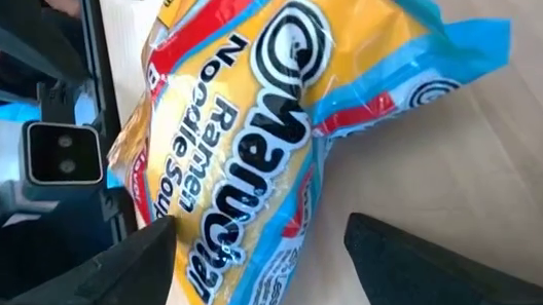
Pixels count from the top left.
From fingertips to the packet near 285,65, what's the distance?
A) 5.4 cm
B) 3.4 cm
=> A
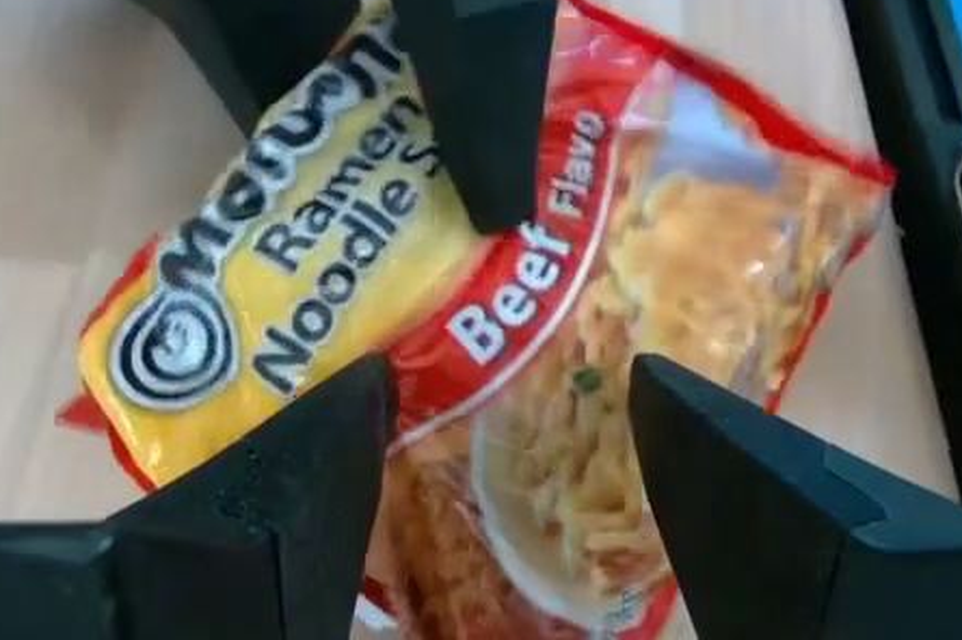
From fingertips to the Maruchan beef packet near 677,258, what's the distance?
A) 1.8 cm
B) 3.5 cm
=> B
